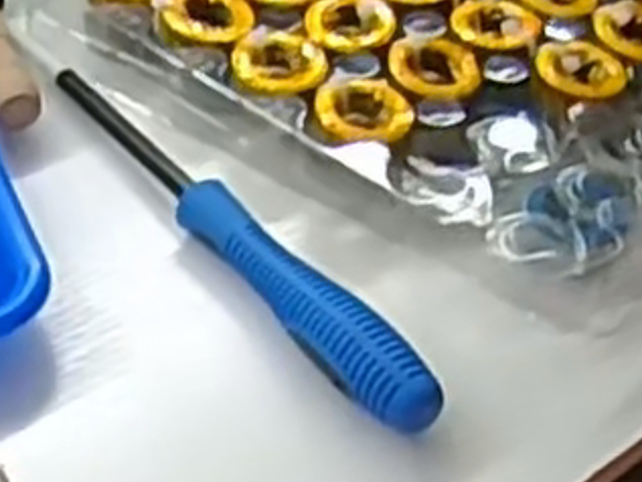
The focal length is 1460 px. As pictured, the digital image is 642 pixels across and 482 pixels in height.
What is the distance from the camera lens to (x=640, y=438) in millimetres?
519

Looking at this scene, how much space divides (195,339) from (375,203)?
0.092 m

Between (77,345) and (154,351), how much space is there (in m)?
0.030

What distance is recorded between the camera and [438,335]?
21.23 inches

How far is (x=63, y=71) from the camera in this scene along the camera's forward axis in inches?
24.96

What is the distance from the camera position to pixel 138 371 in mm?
546

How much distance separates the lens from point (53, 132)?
0.621 metres

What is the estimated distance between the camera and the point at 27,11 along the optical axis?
66.2 cm

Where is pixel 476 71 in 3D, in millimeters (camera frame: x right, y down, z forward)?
(66, -72, 615)

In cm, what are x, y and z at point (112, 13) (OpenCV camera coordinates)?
(-9.0, -9.8, 63.0)

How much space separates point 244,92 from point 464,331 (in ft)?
0.446

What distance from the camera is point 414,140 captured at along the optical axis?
1.951 feet

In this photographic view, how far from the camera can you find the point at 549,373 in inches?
20.79

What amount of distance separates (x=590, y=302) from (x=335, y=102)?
13.0 cm

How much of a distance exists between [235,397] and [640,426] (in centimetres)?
14.7

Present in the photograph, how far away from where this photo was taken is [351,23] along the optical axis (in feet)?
2.078

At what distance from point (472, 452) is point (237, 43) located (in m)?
0.208

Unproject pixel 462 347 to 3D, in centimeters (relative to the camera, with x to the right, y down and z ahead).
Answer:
(5.2, 3.9, 53.5)
